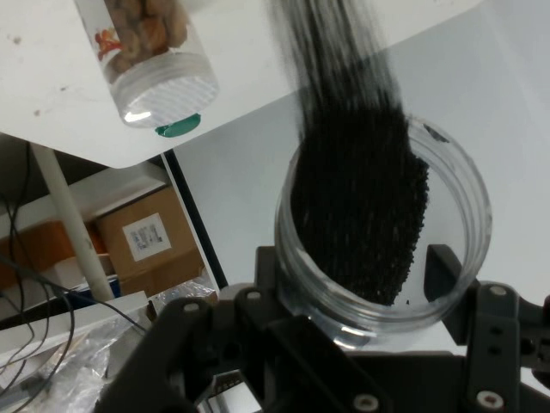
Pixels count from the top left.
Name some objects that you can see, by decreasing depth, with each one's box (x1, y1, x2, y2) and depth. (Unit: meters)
clear plastic bag: [23, 311, 146, 413], 1.755 m
cardboard box: [97, 188, 204, 297], 1.286 m
plastic jar of nuts: [75, 0, 218, 127], 0.301 m

